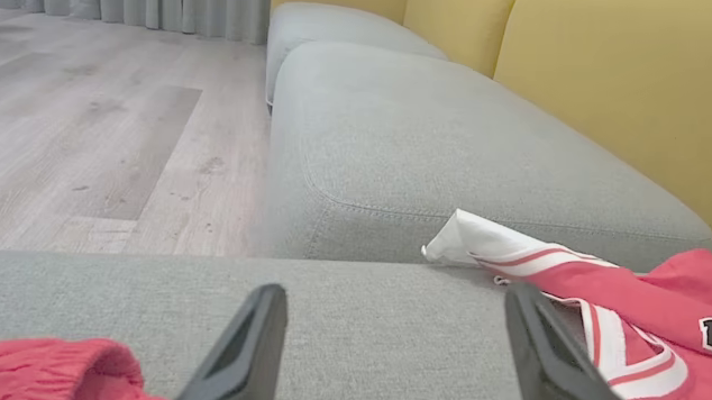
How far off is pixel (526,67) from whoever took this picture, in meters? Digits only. 1.39
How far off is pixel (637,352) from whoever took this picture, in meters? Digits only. 0.27
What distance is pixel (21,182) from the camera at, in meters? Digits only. 1.24
